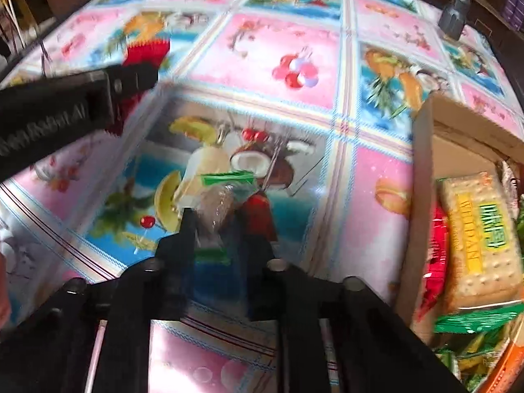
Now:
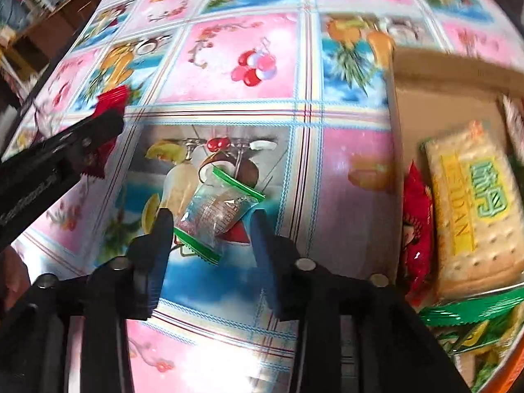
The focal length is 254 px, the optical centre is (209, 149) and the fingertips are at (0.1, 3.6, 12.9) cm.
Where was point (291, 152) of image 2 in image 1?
[326, 160]
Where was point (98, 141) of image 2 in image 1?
[127, 91]
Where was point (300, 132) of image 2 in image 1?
[337, 144]
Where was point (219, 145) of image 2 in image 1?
[256, 136]
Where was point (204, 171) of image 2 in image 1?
[236, 159]
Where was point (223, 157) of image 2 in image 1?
[258, 149]
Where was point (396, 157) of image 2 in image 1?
[416, 188]
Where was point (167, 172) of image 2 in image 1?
[192, 151]
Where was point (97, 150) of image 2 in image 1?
[119, 103]
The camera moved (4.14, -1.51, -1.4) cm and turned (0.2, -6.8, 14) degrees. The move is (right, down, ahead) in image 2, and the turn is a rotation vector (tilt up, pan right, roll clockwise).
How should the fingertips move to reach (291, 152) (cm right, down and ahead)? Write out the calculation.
Same point in image 1: (326, 160)
Lens distortion: too large to triangulate
Depth by eye ≈ 15.7 cm
Right of the camera = (x - centre x) × depth / focal length = (291 - 209) × 15.7 / 254 = 5.1 cm
Down from the camera = (y - centre y) × depth / focal length = (152 - 149) × 15.7 / 254 = 0.2 cm
Offset = (right, down, depth) - fingertips = (5.1, 0.2, 15.7) - (0.1, 3.6, 12.9) = (5.0, -3.4, 2.8) cm
Between the fingers? no
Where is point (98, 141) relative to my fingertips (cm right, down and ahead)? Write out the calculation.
Same point in image 1: (127, 91)
Lens distortion: too large to triangulate
Depth by eye ≈ 15.1 cm
Right of the camera ≈ -7.1 cm
Down from the camera ≈ -0.5 cm
Offset = (right, down, depth) - fingertips = (-7.1, -0.5, 15.1) - (0.1, 3.6, 12.9) = (-7.2, -4.1, 2.2) cm
Between the fingers? no
